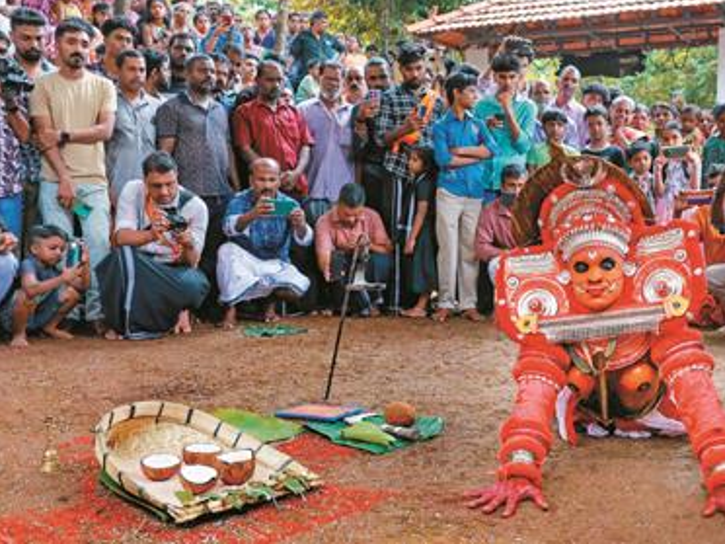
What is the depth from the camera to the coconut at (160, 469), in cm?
307.8
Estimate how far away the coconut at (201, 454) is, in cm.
313.7
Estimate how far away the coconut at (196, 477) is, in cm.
299.6
